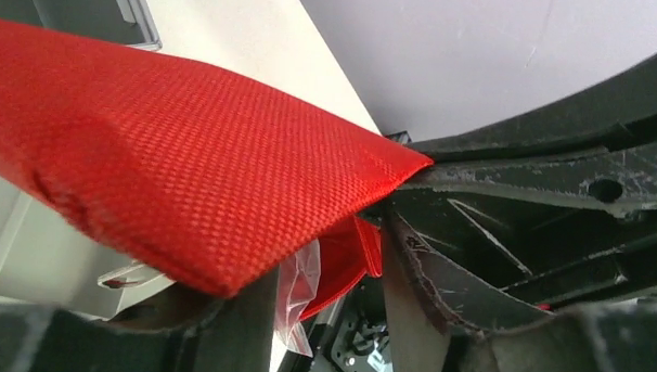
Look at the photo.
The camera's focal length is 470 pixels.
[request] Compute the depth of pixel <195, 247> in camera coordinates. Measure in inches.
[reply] Roughly 3.1 in
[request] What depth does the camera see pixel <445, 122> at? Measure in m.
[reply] Roughly 0.765 m
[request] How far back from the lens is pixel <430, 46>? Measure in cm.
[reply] Roughly 67.9 cm
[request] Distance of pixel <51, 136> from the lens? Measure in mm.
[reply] Roughly 90 mm
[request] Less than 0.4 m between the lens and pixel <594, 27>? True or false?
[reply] False
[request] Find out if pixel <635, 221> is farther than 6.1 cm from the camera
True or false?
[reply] True
